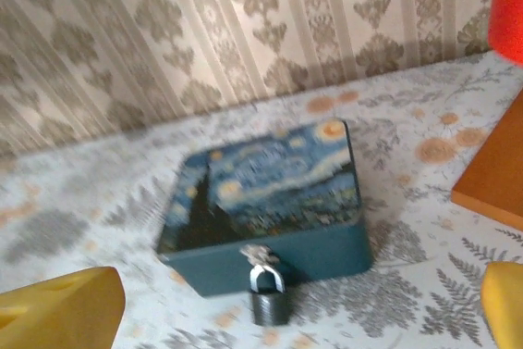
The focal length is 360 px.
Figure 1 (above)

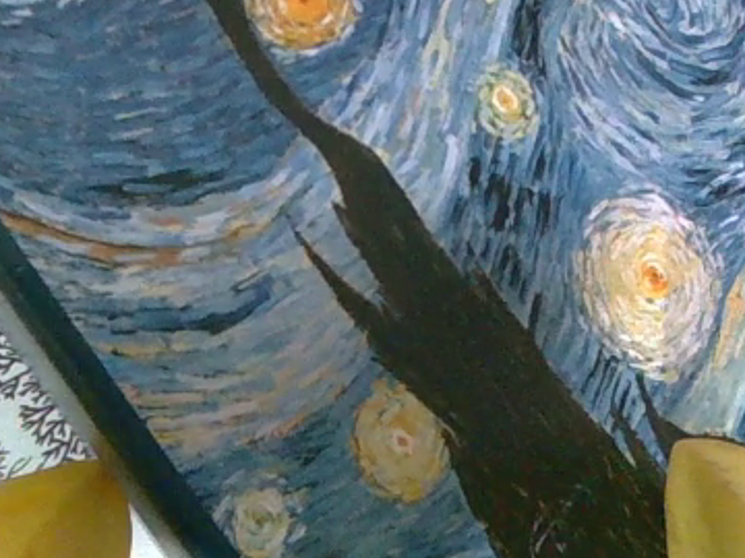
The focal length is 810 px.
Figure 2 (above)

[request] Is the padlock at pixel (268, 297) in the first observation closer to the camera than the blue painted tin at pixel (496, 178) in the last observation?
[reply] no
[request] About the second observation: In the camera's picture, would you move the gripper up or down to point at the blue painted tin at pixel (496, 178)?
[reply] up
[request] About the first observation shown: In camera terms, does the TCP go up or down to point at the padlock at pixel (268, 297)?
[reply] down
